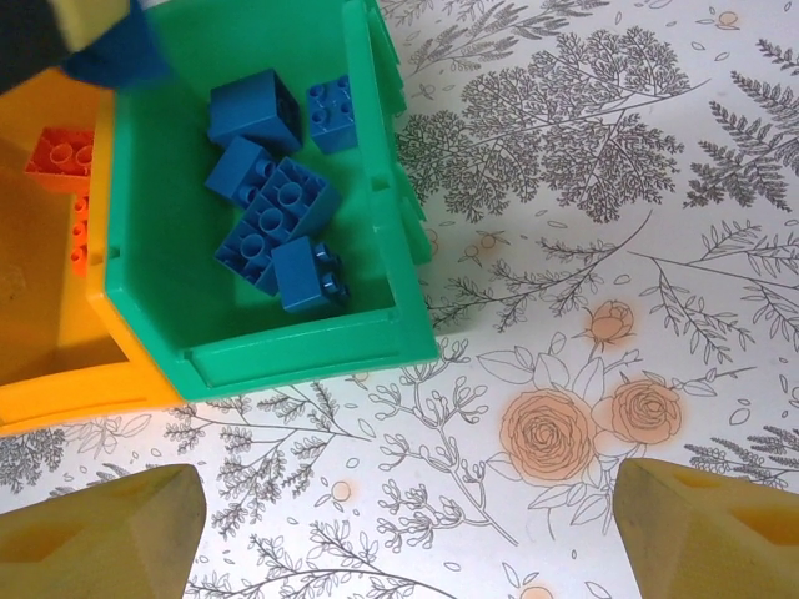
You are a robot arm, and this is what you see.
Input: Along the gripper's forward direction, how far do the fingertips have left to the green container at column 299, row 357? Tell me briefly.
Output: Roughly 108 mm.
Input: how far is the green container at column 299, row 357 off the gripper centerline, left or right? Tell me briefly.
Output: 45 mm to the left, approximately.
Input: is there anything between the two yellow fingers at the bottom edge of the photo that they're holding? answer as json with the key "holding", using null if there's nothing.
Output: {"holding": null}
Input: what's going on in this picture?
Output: a green bin with blue toy bricks sits beside an orange bin with red-orange bricks on a white surface with a plant and flower print, while a blurry dark thing with a yellow tip and something blue is at the top left.
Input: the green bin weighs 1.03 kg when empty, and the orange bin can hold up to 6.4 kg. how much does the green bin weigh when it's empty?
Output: the green bin weighs 1.03 kg when empty.
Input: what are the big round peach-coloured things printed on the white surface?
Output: they're rose flowers.
